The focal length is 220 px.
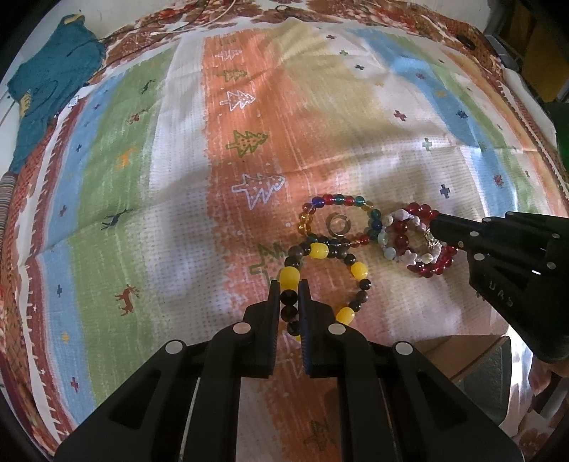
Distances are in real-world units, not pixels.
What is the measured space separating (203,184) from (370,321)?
17.6cm

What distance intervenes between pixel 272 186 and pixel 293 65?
0.216 metres

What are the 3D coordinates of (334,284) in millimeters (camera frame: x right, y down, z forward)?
(36, 38, 163)

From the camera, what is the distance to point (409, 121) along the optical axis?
21.5 centimetres

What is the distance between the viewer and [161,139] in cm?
19.7

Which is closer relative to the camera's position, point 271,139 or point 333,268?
point 333,268

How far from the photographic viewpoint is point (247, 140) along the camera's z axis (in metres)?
0.201

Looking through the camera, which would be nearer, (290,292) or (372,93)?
(290,292)

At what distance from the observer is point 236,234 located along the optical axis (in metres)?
0.168

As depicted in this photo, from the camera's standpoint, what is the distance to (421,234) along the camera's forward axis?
17.4 cm

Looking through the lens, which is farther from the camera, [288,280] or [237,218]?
[237,218]

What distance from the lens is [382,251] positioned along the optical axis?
0.173m

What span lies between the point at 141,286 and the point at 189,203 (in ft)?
0.266

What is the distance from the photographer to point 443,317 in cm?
15.3

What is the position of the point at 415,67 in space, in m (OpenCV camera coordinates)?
(0.243, -0.318, 0.271)

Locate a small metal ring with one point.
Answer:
(336,225)

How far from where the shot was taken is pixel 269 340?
7.2 cm

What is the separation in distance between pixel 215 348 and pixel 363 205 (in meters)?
0.163

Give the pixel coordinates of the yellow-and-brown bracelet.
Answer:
(359, 271)
